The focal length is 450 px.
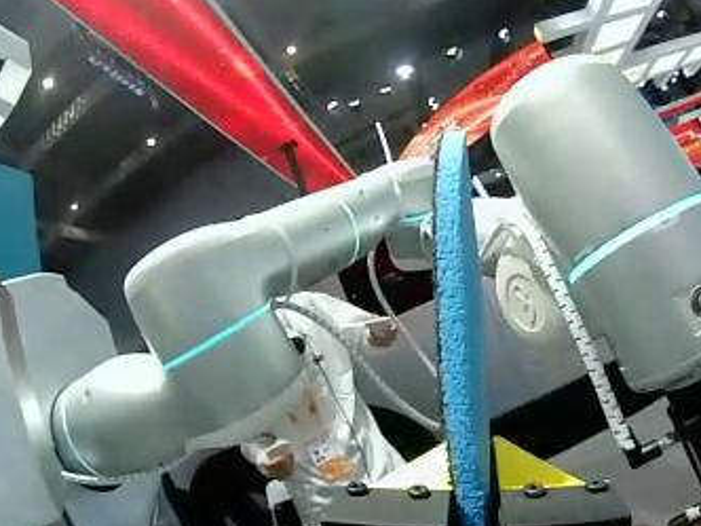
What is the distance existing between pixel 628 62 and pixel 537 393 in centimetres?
664.3

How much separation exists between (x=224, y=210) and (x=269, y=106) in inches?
67.23

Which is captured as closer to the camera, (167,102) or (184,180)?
(167,102)

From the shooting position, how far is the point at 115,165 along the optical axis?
6032 mm

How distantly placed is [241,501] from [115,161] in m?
5.17

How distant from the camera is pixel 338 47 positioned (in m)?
5.86

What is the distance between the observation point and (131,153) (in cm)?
599.6

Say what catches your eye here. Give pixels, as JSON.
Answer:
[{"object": "insole", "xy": [463, 406]}]

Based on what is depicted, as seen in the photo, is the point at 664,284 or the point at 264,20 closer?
the point at 664,284

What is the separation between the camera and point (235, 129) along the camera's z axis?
606.7 cm

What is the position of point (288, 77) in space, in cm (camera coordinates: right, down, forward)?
(-104.1, -268.9, 620.5)

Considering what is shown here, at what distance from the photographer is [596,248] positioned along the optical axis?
191 millimetres

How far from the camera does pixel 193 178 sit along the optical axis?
6.83 m

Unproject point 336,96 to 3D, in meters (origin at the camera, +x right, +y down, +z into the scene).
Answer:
(-0.315, -2.564, 6.667)

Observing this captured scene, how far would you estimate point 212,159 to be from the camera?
6.78m

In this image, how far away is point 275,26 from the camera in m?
5.35

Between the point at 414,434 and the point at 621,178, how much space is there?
8.118 feet

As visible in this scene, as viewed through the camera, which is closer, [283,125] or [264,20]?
[264,20]
